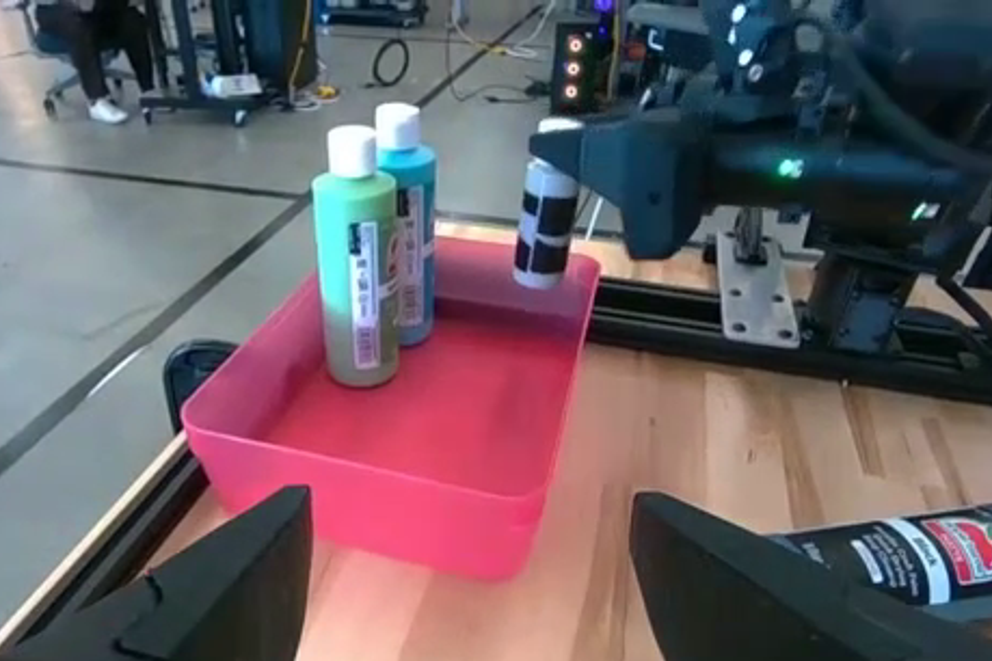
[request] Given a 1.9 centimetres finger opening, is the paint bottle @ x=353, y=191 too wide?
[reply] yep
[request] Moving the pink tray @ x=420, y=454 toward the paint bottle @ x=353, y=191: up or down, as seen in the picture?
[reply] up
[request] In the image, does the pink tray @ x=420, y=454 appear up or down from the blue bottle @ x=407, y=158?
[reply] down
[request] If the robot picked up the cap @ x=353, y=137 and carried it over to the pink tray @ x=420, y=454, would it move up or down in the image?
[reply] down
